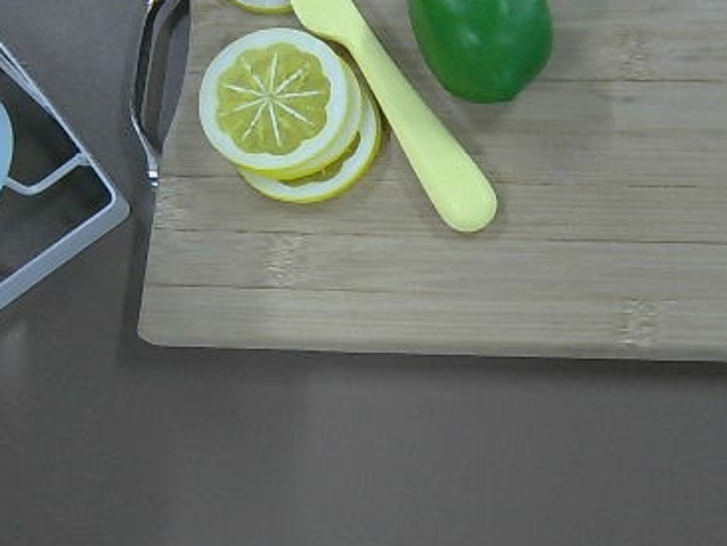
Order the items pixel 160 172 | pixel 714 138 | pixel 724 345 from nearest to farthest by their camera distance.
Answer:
pixel 724 345
pixel 714 138
pixel 160 172

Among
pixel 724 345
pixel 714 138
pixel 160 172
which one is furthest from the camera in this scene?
pixel 160 172

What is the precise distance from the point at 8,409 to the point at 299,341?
117 mm

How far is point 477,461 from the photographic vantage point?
13.45 inches

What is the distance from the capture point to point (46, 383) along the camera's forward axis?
374mm

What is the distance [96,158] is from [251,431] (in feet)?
0.44

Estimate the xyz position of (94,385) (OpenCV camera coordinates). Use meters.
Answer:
(-0.103, 0.043, 0.371)

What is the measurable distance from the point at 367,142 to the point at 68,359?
0.14 metres

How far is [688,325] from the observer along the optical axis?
0.33 meters

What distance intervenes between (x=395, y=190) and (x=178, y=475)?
13.5 cm

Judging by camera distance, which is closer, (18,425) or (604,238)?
(604,238)

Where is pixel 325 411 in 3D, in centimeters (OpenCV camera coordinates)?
(-1.4, 5.2, 35.5)

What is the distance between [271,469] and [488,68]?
6.63 inches

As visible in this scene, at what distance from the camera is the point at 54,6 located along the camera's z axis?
0.42m

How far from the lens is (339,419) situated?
1.160ft

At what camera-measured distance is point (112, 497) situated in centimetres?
35.8

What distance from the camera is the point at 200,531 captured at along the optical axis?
0.35 meters

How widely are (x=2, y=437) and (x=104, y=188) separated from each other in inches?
4.11

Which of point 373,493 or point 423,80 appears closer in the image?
point 373,493

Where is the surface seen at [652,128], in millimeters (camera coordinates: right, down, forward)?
(113, -57, 354)

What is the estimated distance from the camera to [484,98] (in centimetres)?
34.4

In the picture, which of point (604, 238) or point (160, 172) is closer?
point (604, 238)

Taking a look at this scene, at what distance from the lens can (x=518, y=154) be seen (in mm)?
358
